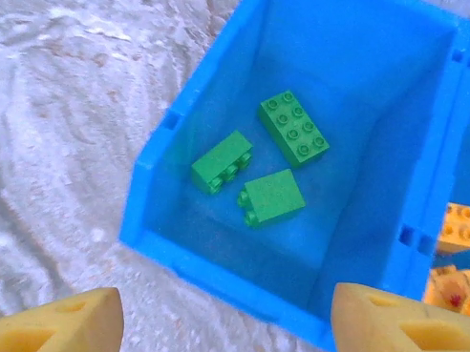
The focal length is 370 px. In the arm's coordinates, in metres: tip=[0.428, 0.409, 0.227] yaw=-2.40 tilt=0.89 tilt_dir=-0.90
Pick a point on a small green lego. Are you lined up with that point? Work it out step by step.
Small green lego: pixel (283, 114)
Spot straight below the gripper: (202, 328)
Offset right in the picture ~ 0.066 m
Offset up in the picture ~ 0.165 m
Picture right, in the arm's axes = (cos(yaw), sin(yaw)) = (cos(-2.40), sin(-2.40)) = (-0.737, -0.675)
Picture up, in the arm's axes = (-sin(yaw), cos(yaw)) = (0.675, -0.737)
Move = offset right * picture right + offset up * picture up = 0.066 * (-0.737, -0.675) + 0.165 * (0.675, -0.737) = (0.063, -0.166) m
Goal = tip + move = (0.428, 0.409) + (0.063, -0.166) = (0.491, 0.243) m
Distance to move = sqrt(0.063**2 + (-0.166)**2) = 0.178 m
Lined up (within 0.02 m)? 0.178 >= 0.02, so no
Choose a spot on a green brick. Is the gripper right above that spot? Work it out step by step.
Green brick: pixel (217, 167)
Spot straight below the gripper: (202, 328)
Offset right in the picture ~ 0.009 m
Offset up in the picture ~ 0.114 m
Picture right, in the arm's axes = (cos(yaw), sin(yaw)) = (cos(-2.40), sin(-2.40)) = (-0.737, -0.675)
Picture up, in the arm's axes = (-sin(yaw), cos(yaw)) = (0.675, -0.737)
Move = offset right * picture right + offset up * picture up = 0.009 * (-0.737, -0.675) + 0.114 * (0.675, -0.737) = (0.070, -0.090) m
Goal = tip + move = (0.428, 0.409) + (0.070, -0.090) = (0.498, 0.319) m
Distance to move = sqrt(0.070**2 + (-0.090)**2) = 0.114 m
Lined up (within 0.02 m)? 0.114 >= 0.02, so no
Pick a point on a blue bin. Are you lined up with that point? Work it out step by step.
Blue bin: pixel (373, 61)
Spot straight below the gripper: (202, 328)
Offset right in the picture ~ 0.138 m
Offset up in the picture ~ 0.201 m
Picture right, in the arm's axes = (cos(yaw), sin(yaw)) = (cos(-2.40), sin(-2.40)) = (-0.737, -0.675)
Picture up, in the arm's axes = (-sin(yaw), cos(yaw)) = (0.675, -0.737)
Move = offset right * picture right + offset up * picture up = 0.138 * (-0.737, -0.675) + 0.201 * (0.675, -0.737) = (0.034, -0.241) m
Goal = tip + move = (0.428, 0.409) + (0.034, -0.241) = (0.462, 0.168) m
Distance to move = sqrt(0.034**2 + (-0.241)**2) = 0.243 m
Lined up (within 0.02 m)? 0.243 >= 0.02, so no
